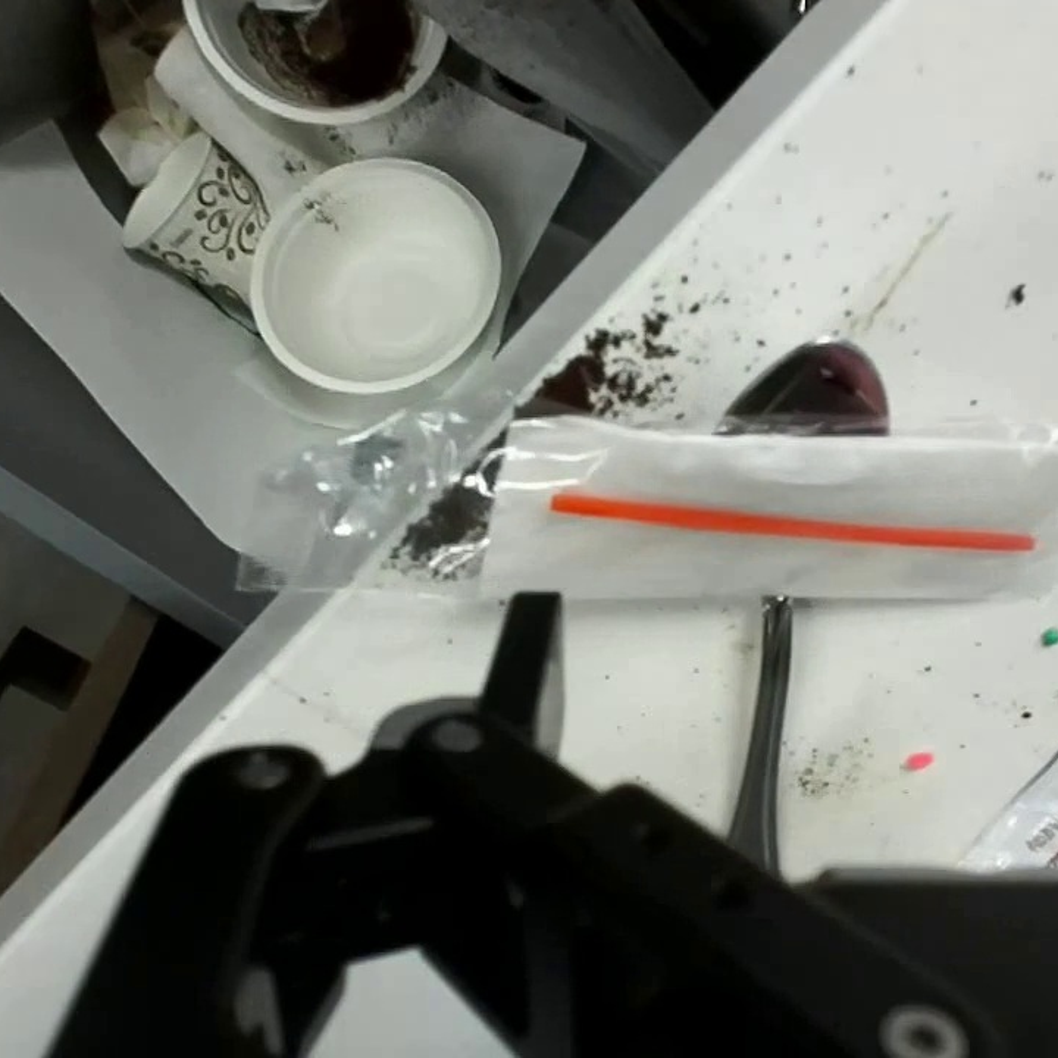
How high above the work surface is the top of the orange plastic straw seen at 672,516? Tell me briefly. Its top is 2.9 centimetres up.
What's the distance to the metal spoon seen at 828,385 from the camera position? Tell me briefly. About 21.1 centimetres.
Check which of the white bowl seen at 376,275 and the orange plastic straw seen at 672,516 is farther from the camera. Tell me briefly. The white bowl sits farther back.
